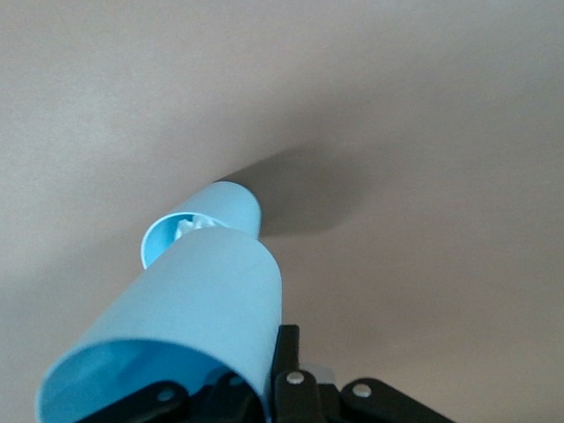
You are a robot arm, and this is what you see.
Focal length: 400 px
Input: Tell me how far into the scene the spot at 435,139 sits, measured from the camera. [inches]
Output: Depth: 11.5 inches.
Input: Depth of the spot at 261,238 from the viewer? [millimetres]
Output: I'd say 348 millimetres.
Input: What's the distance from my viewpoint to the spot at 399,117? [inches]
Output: 11.4 inches from the camera.
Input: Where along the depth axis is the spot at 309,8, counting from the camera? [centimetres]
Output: It's roughly 26.7 centimetres from the lens.
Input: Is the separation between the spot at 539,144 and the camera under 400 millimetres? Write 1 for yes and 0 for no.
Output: 1
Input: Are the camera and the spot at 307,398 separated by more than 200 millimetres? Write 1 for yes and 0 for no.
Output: 0
